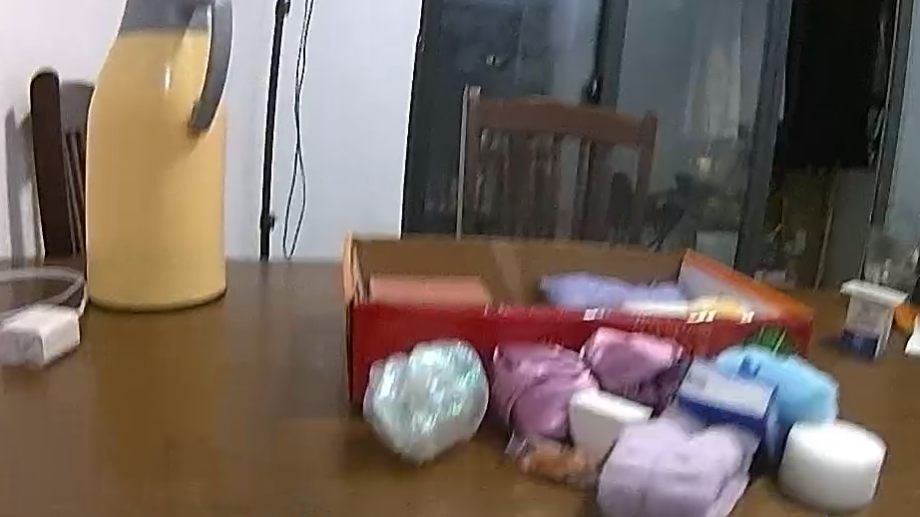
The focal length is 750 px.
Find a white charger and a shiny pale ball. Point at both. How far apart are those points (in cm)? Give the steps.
White charger: at (37, 336), depth: about 43.6 cm
Shiny pale ball: at (426, 396), depth: about 38.3 cm
Difference across the image: about 30.4 cm
Depth difference = 43.6 - 38.3 = 5.3 cm
Distance = sqrt(difference across the image^2 + depth difference^2) = sqrt(30.4^2 + 5.3^2) = 30.9 cm
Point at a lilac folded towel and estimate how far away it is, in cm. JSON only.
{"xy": [669, 481], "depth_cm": 33.5}
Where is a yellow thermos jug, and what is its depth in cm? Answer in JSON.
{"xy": [159, 197], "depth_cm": 56.3}
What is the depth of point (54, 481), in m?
0.318
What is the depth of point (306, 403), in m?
0.452
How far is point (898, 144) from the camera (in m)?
2.486
